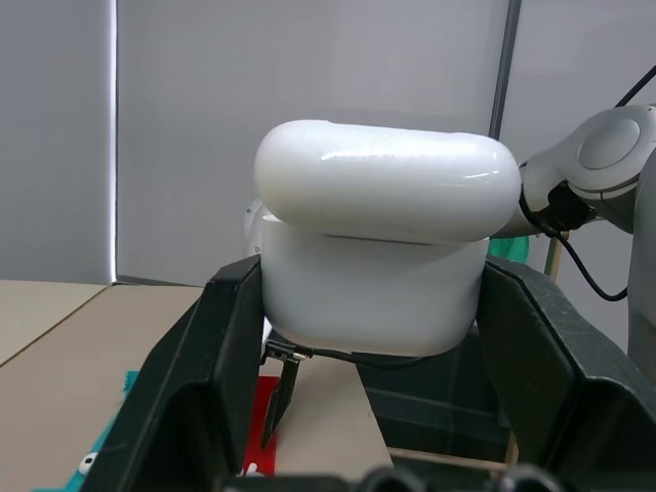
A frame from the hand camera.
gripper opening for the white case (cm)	5.0
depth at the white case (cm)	8.6
